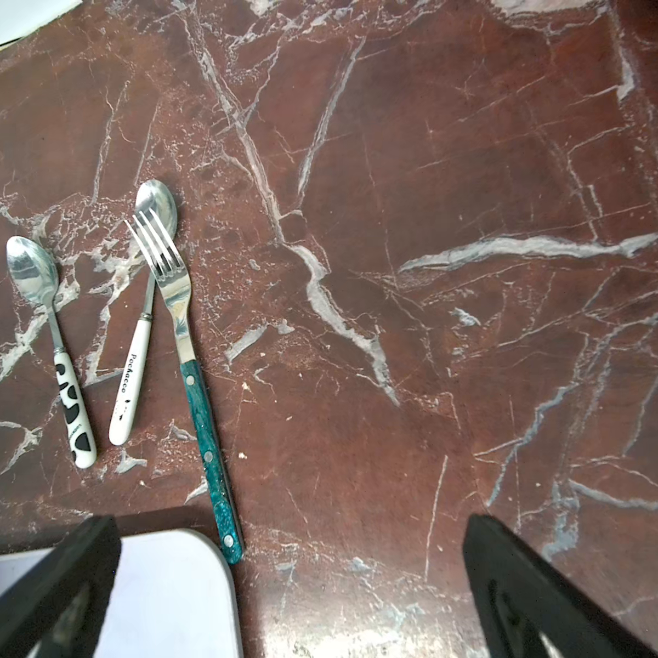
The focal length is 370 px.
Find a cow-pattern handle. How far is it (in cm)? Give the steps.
Location: (79, 428)
Opposite edges: (59, 351), (87, 467)
Apparent span = √((87 - 59)² + (467 - 351)²) = 119 px
Real span ≈ 8.4 cm
Depth = focal length · real span / apparent span = 370 · 8.4 / 119 = 26.1 cm
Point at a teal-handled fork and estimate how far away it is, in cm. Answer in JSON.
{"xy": [159, 250], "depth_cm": 26.7}
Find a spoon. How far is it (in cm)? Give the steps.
Location: (31, 266)
Opposite edges: (21, 236), (96, 455)
Apparent span = √((96 - 21)² + (455 - 236)²) = 231 px
Real span ≈ 17.1 cm
Depth = focal length · real span / apparent span = 370 · 17.1 / 231 = 27.4 cm
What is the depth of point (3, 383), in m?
0.301
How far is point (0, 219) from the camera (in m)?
0.335
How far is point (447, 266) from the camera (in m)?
0.216
